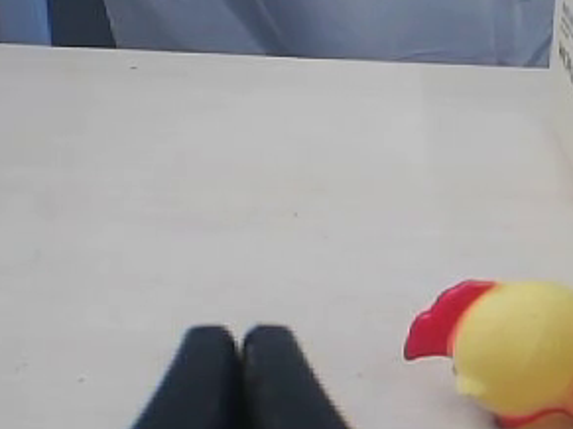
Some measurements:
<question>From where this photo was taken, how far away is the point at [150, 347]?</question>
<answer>The estimated depth of the point at [150, 347] from the camera is 42.9 centimetres.</answer>
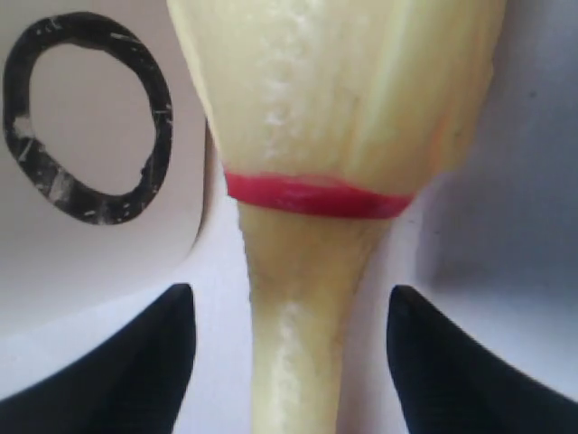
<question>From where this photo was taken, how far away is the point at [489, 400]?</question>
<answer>The estimated depth of the point at [489, 400] from the camera is 6.8 centimetres.</answer>
